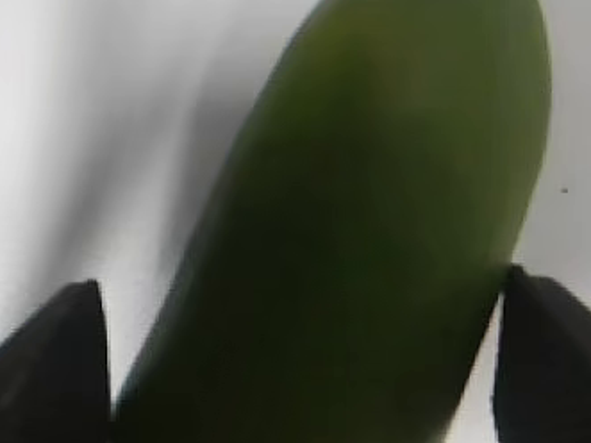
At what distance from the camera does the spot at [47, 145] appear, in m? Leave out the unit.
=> 0.146
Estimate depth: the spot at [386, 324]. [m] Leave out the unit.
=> 0.106
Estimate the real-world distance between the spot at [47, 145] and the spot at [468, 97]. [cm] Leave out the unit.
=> 7.3
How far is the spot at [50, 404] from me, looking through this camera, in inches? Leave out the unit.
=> 3.8
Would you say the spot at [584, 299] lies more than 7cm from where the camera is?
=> yes
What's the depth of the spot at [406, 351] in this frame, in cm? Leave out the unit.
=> 10.7
